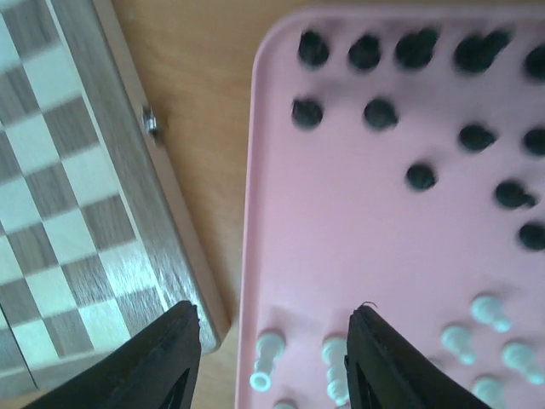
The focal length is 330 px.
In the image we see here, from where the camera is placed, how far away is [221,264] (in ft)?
0.730

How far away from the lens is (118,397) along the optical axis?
0.165ft

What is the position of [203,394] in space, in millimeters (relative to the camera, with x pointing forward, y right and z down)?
(243, -51, 140)

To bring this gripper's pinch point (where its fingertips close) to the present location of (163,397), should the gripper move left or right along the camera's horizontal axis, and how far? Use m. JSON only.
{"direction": "left", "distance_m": 0.025}

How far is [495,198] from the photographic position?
0.185 metres

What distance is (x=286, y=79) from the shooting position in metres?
0.192

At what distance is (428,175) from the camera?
18.2 cm

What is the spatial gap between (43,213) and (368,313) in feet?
0.701

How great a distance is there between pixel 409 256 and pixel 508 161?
75mm

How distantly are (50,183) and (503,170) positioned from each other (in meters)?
0.267

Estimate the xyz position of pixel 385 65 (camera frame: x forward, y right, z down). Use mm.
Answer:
(183, 62, -76)

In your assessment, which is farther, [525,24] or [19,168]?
[19,168]

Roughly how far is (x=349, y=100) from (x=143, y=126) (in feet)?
0.397

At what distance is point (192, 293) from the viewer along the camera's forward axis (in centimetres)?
20.3

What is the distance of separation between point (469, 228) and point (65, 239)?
24.6cm

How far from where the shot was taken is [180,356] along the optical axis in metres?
0.078

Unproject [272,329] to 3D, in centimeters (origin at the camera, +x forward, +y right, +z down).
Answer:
(22.1, -0.1, 8.3)

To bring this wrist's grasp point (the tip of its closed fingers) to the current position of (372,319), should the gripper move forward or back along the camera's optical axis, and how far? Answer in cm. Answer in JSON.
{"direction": "back", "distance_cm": 1.7}

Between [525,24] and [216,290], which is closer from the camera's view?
[525,24]

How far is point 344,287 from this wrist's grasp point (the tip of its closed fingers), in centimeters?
12.2

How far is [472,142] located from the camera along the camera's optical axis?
0.177 m

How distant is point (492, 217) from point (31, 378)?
0.321 m

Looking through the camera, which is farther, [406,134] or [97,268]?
[97,268]

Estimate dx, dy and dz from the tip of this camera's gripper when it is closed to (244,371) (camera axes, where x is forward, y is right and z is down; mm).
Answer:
(127, -20, 78)

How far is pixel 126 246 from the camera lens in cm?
20.5
